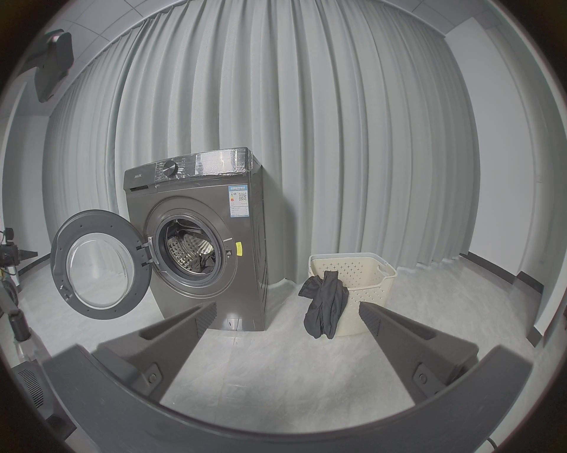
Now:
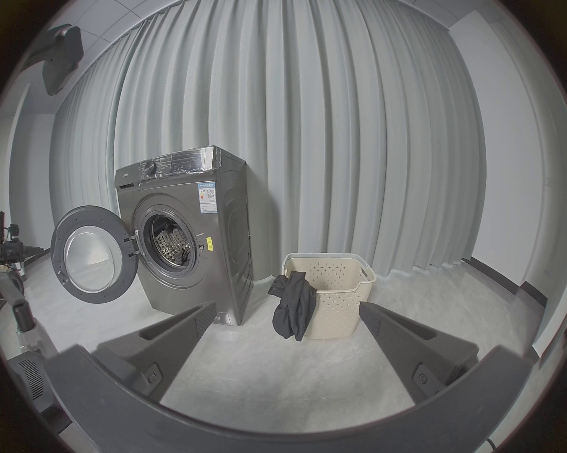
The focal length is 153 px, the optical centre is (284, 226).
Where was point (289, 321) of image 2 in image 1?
[320, 321]
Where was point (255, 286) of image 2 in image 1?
[270, 290]
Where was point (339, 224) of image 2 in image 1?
[351, 225]
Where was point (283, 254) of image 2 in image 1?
[300, 256]
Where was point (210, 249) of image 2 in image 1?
[239, 255]
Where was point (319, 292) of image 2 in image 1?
[349, 289]
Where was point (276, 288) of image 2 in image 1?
[307, 289]
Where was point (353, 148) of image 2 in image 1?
[363, 153]
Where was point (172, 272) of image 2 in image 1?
[191, 280]
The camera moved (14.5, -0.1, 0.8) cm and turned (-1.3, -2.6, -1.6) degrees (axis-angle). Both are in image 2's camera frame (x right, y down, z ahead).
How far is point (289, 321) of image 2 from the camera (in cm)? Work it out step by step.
In image 1: (320, 321)
Lens distortion: too large to triangulate
Depth ≈ 54.7 cm
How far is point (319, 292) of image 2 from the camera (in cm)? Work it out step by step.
In image 1: (349, 289)
Lens distortion: too large to triangulate
Depth ≈ 54.2 cm
